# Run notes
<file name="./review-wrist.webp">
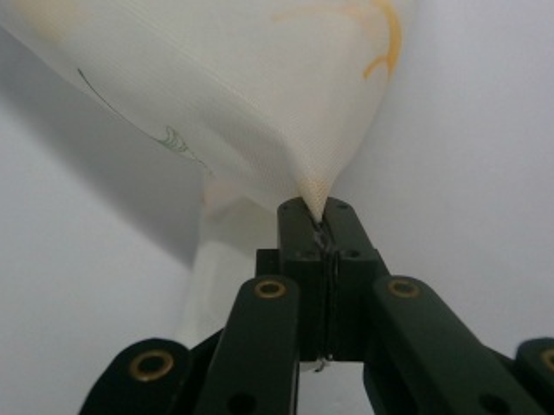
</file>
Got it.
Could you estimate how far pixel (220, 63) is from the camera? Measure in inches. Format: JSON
{"estimate_in": 5.2}

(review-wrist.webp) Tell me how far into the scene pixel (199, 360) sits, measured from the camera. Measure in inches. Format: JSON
{"estimate_in": 2.5}

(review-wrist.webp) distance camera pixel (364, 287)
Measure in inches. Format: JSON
{"estimate_in": 3.3}

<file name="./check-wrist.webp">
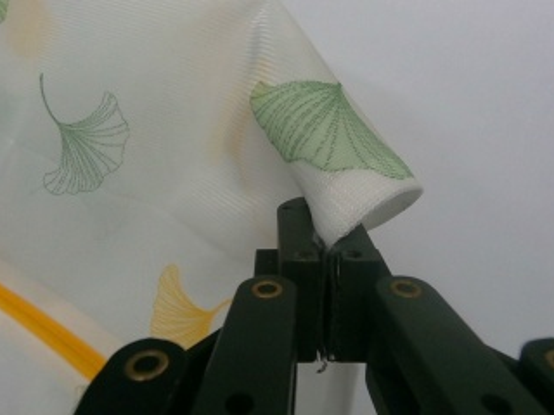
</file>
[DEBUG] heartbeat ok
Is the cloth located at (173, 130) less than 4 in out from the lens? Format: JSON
{"estimate": false}

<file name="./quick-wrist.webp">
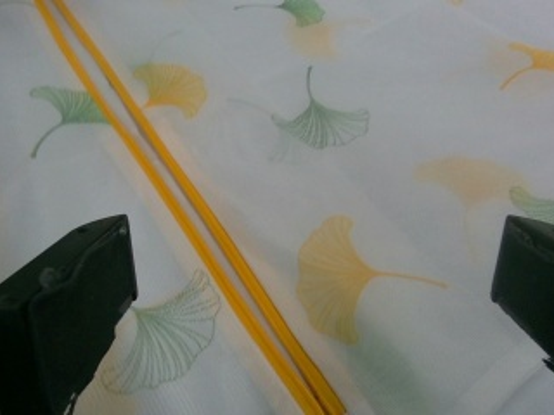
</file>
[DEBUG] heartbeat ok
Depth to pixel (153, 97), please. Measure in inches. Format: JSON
{"estimate_in": 9.0}

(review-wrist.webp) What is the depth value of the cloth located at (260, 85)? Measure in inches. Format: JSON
{"estimate_in": 5.3}

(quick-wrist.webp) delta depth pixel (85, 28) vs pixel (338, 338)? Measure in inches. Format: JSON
{"estimate_in": 4.3}

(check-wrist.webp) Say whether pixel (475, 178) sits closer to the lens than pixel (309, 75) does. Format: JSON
{"estimate": false}

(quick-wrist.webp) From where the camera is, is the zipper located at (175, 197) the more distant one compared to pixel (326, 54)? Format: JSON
{"estimate": false}

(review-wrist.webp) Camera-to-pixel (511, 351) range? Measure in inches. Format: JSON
{"estimate_in": 6.2}

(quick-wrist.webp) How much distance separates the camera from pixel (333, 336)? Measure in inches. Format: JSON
{"estimate_in": 6.1}

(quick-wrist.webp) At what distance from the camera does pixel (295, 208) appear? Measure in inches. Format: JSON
{"estimate_in": 7.3}

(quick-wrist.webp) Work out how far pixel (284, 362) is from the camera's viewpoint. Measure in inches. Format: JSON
{"estimate_in": 5.9}

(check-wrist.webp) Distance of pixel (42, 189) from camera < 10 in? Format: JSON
{"estimate": true}

